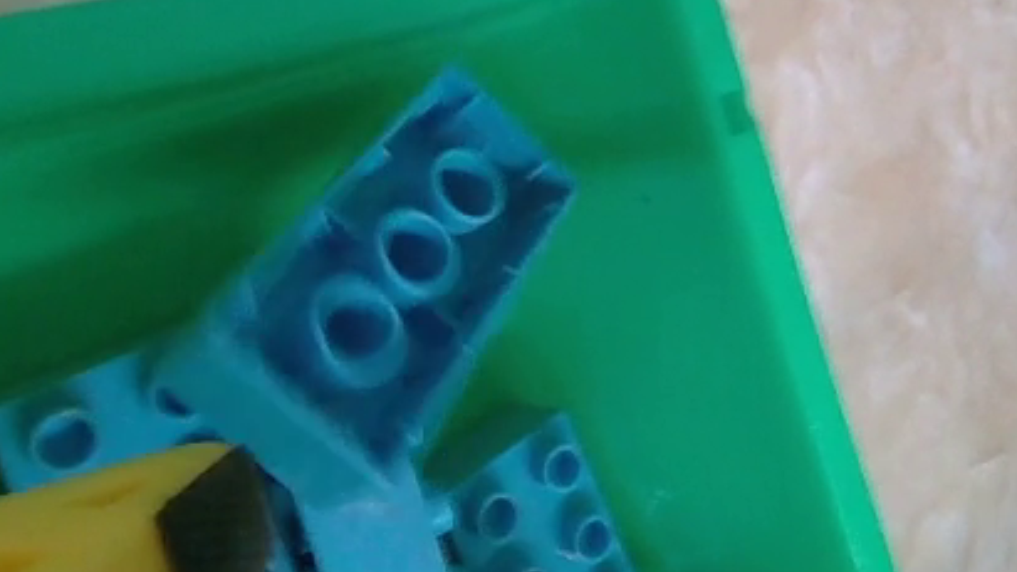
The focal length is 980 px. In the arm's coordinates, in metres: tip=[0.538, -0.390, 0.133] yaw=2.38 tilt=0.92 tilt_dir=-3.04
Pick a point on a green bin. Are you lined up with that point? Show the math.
Green bin: pixel (664, 286)
Spot straight below the gripper: (254, 421)
Offset right in the picture ≈ 0.051 m
Offset up in the picture ≈ 0.025 m
Picture right, in the arm's axes = (cos(yaw), sin(yaw)) = (cos(2.38), sin(2.38)) = (-0.724, 0.690)
Picture up, in the arm's axes = (-sin(yaw), cos(yaw)) = (-0.690, -0.724)
Move = offset right · picture right + offset up · picture up = 0.051 · (-0.724, 0.690) + 0.025 · (-0.690, -0.724) = (-0.054, 0.017) m
Goal = tip + move = (0.538, -0.390) + (-0.054, 0.017) = (0.484, -0.373) m
Length of the move = √((-0.054)² + 0.017²) = 0.057 m
Lined up (within 0.02 m)? 0.057 ≥ 0.02, so no
